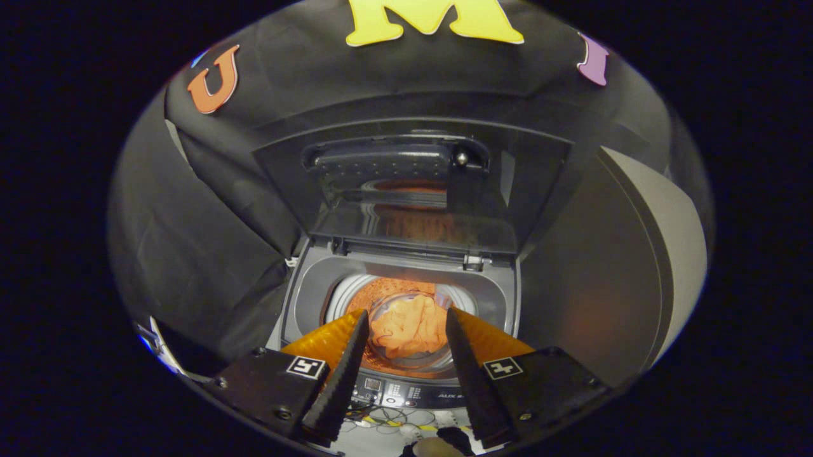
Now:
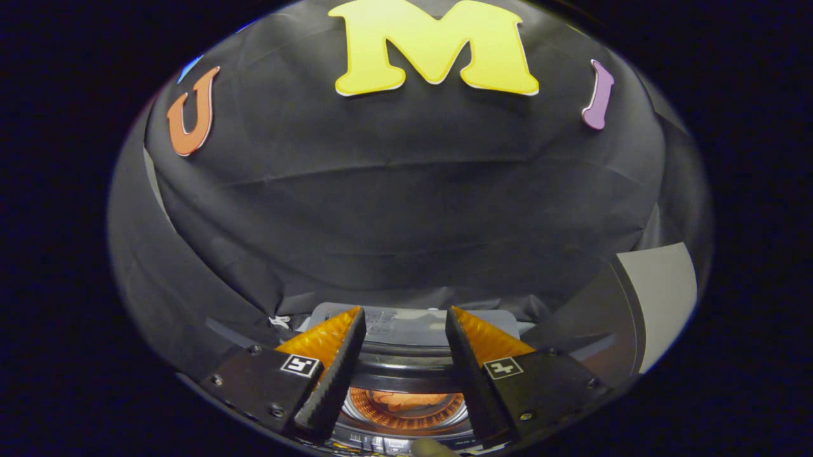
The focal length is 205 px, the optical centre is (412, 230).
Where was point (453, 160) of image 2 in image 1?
[453, 91]
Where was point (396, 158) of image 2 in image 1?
[401, 89]
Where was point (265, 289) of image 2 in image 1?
[282, 228]
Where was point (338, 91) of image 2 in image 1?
[348, 44]
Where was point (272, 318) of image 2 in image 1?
[288, 260]
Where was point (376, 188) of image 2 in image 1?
[385, 115]
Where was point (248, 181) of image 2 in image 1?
[270, 121]
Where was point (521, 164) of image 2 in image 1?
[520, 99]
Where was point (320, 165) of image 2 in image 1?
[335, 99]
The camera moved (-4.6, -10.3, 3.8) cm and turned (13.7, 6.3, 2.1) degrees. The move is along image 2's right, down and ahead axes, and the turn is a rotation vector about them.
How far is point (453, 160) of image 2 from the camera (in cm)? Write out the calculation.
In image 1: (453, 91)
Lens distortion: too large to triangulate
Depth ≈ 38.4 cm
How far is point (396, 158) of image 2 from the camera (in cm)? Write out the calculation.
In image 1: (401, 89)
Lens distortion: too large to triangulate
Depth ≈ 37.5 cm
